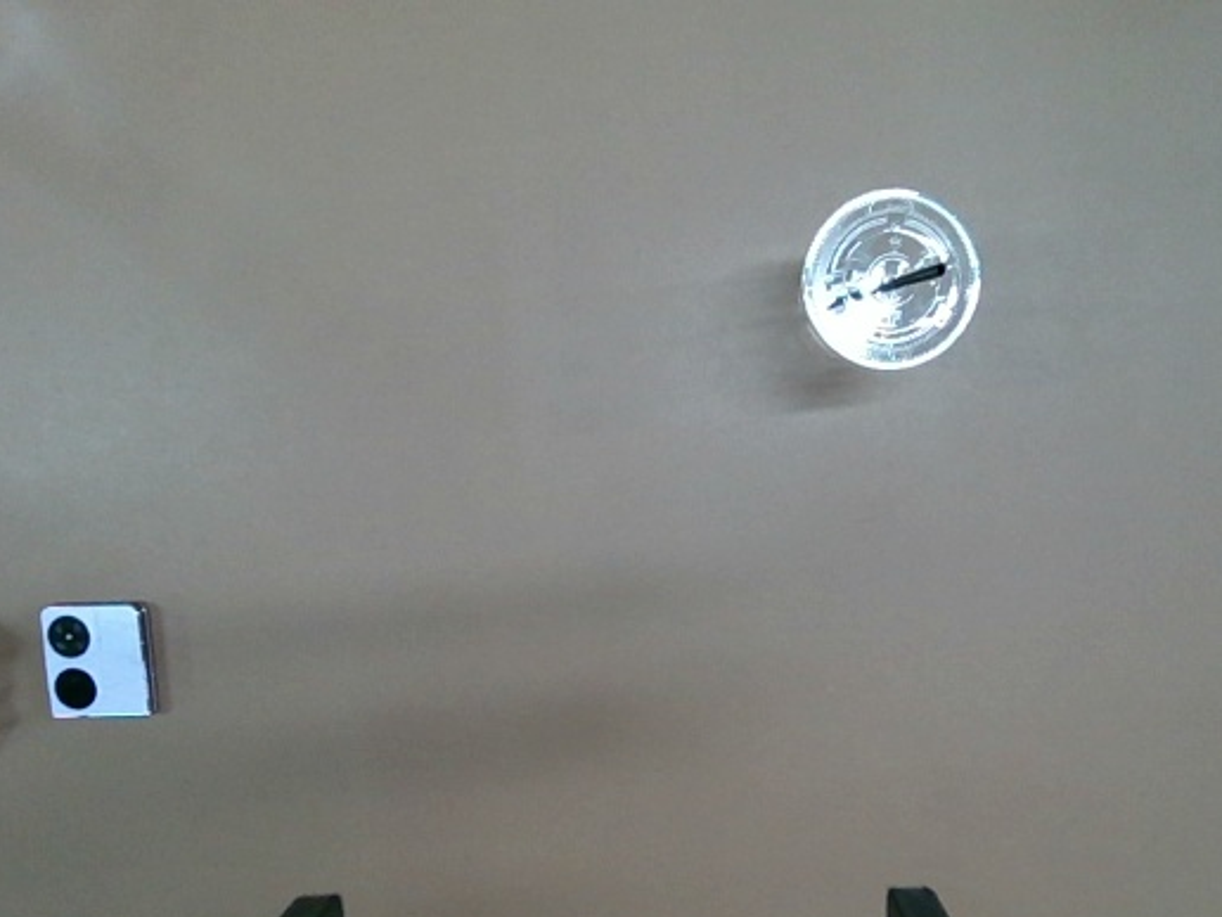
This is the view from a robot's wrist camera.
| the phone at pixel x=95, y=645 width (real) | 80mm. |
